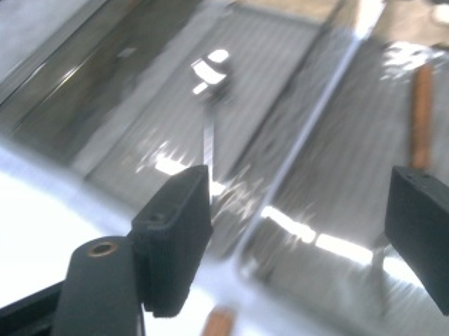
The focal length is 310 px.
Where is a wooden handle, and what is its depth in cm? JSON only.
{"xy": [221, 318], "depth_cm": 19.2}
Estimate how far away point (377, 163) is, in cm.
24.6
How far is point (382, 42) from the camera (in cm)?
30.1
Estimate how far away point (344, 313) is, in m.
0.199
